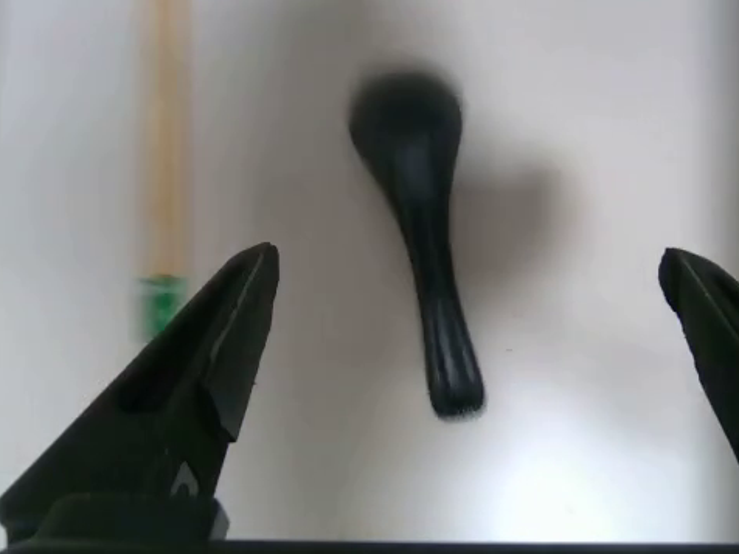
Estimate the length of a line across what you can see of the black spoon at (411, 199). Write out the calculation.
Physical span ≈ 13.8 cm
Opposite edges: (401, 71), (427, 387)
Span in the image = √((427 - 401)² + (387 - 71)²) = 317 px
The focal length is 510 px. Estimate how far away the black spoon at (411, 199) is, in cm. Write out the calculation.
Distance from the camera = focal length · physical span / span in the image = 510 · 13.8 / 317 = 22.2 cm
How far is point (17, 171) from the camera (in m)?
0.212
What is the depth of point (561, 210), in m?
0.227
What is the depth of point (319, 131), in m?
0.223
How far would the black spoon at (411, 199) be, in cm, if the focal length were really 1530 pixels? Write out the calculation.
Distance from the camera = focal length · physical span / span in the image = 1530 · 13.8 / 317 = 66.6 cm
